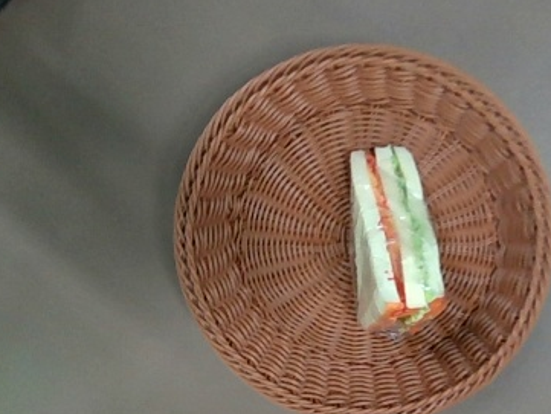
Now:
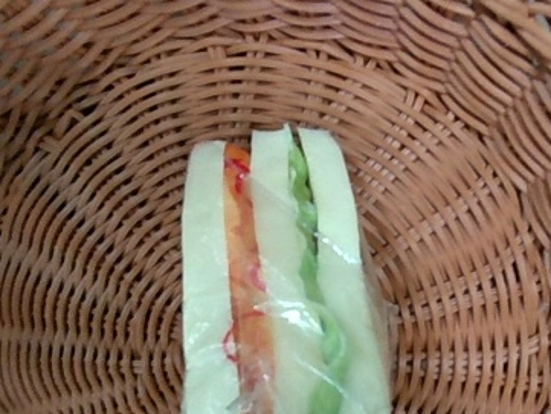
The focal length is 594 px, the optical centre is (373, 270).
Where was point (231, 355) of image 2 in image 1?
[381, 228]
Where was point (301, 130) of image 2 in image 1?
[395, 147]
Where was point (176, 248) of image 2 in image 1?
[336, 195]
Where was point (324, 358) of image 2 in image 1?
[414, 229]
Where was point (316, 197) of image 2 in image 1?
[404, 174]
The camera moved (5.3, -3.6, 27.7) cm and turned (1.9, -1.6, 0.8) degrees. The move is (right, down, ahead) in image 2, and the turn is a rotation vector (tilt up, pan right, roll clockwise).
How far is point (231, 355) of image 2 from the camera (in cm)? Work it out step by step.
Match in image 1: (381, 228)
Lens distortion: small
With the camera's turn undone = (381, 228) rotated by (-1.9, 1.6, -0.8) degrees = (397, 248)
Disparity in x = 397 - 231 = 166 px
Pixels from centre = 397 - 373 = 24 px
Depth = (focal length * move right - pixels from centre * move ahead) / disparity = (594 * 5.3 - 24 * 27.7) / 166 = (3148.2 - 664.8) / 166 = 2483.4 / 166 = 15.0 cm
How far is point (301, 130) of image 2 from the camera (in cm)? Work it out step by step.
Match in image 1: (395, 147)
Lens distortion: small
With the camera's turn undone = (395, 147) rotated by (-1.9, 1.6, -0.8) degrees = (410, 167)
Disparity in x = 410 - 301 = 109 px
Pixels from centre = 410 - 373 = 37 px
Depth = (focal length * move right - pixels from centre * move ahead) / disparity = (594 * 5.3 - 37 * 27.7) / 109 = (3148.2 - 1024.9) / 109 = 2123.3 / 109 = 19.5 cm
